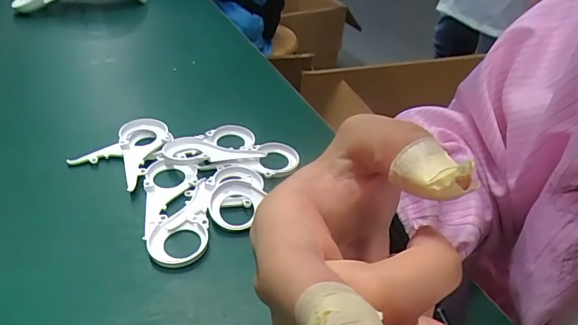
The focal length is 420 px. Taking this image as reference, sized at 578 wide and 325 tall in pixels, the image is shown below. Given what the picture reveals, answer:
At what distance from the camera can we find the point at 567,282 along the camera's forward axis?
0.749ft

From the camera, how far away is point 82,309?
0.283 m

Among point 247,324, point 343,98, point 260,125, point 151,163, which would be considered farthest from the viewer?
point 260,125

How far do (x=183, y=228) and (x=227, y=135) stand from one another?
0.132 metres

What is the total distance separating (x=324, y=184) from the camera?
0.160m

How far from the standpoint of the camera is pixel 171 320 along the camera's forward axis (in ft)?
0.916

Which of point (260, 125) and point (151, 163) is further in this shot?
point (260, 125)

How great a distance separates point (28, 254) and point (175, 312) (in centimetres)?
12.6

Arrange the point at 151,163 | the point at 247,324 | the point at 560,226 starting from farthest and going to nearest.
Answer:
the point at 151,163
the point at 247,324
the point at 560,226

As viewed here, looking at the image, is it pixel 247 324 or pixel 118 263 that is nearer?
pixel 247 324

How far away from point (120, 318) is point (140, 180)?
0.431 feet

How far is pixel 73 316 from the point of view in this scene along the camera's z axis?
27.8 cm

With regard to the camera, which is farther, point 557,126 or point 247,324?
point 247,324

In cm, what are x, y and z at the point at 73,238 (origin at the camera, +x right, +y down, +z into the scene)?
(-16.9, 6.0, 33.0)

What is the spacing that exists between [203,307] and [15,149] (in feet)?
0.951

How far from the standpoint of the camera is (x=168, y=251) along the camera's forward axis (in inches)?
12.74

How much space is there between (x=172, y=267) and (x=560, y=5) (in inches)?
12.94

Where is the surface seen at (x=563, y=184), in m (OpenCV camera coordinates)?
(0.155, 0.012, 0.237)

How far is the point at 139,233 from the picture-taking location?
13.15 inches

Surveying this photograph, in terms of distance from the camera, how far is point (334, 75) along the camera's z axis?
799mm

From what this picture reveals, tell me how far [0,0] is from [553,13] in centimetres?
78.3

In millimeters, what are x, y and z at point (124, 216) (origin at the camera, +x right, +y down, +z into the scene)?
(-136, 44, 348)

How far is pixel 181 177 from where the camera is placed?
0.396 m
